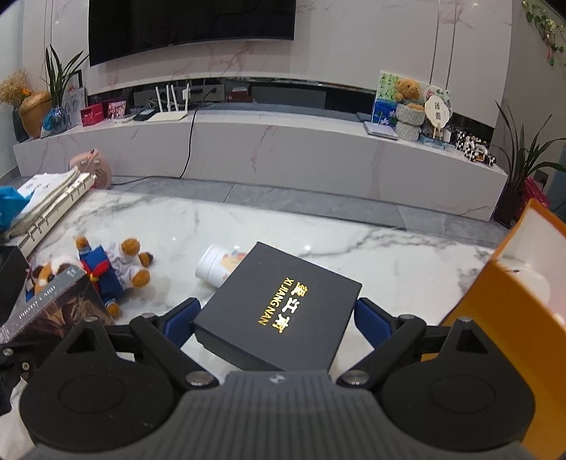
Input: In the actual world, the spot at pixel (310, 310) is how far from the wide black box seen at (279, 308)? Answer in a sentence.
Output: The straight-line distance between the spot at pixel (310, 310) and the wide black box seen at (279, 308) is 1.4 centimeters.
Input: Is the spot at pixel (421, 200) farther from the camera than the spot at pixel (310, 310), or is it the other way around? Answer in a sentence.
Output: Looking at the spot at pixel (421, 200) and the spot at pixel (310, 310), the one further back is the spot at pixel (421, 200).
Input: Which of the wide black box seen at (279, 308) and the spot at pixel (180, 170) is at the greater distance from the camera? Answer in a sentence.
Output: Out of the wide black box seen at (279, 308) and the spot at pixel (180, 170), the one further from the camera is the spot at pixel (180, 170).
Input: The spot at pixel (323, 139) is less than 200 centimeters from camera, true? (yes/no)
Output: Yes
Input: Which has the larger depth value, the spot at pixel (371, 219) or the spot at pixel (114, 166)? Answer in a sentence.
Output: As for the spot at pixel (371, 219) and the spot at pixel (114, 166), the farther away is the spot at pixel (114, 166).
